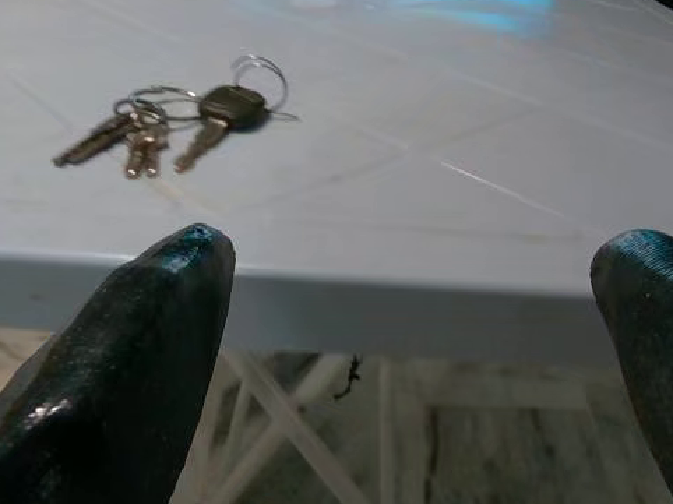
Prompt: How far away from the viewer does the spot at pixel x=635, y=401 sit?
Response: 9 cm or so.

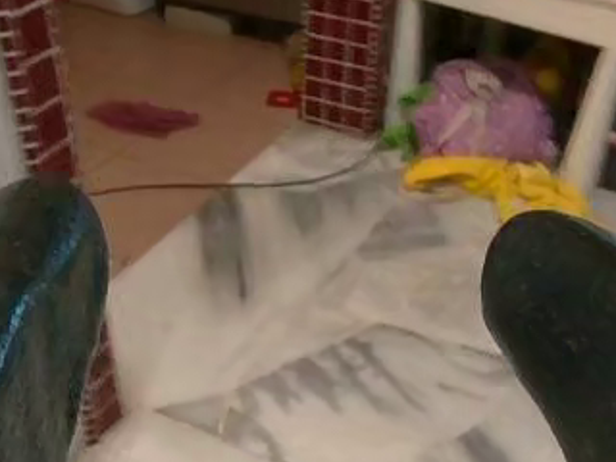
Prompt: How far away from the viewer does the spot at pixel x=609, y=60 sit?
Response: 138 cm or so.

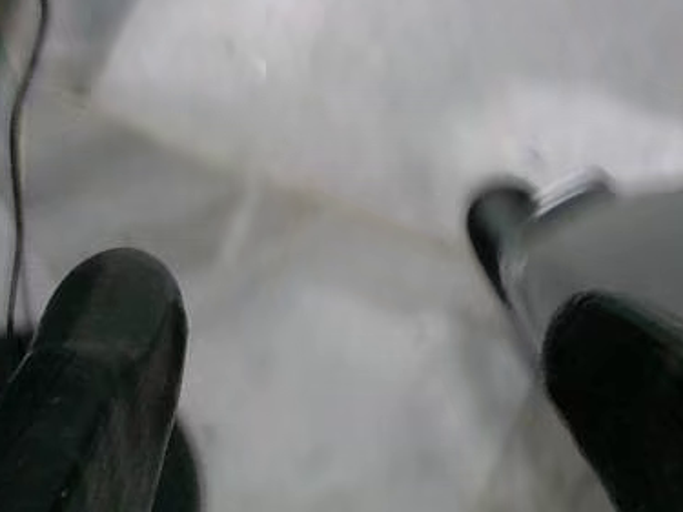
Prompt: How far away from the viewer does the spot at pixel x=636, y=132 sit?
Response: 59 cm or so.

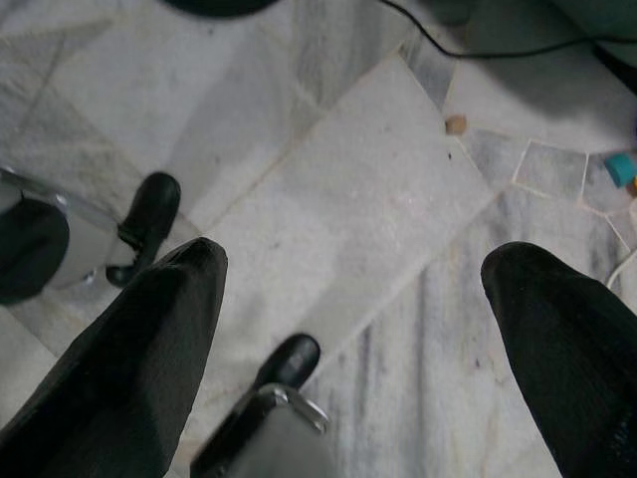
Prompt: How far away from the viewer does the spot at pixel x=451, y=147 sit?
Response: 66 cm or so.

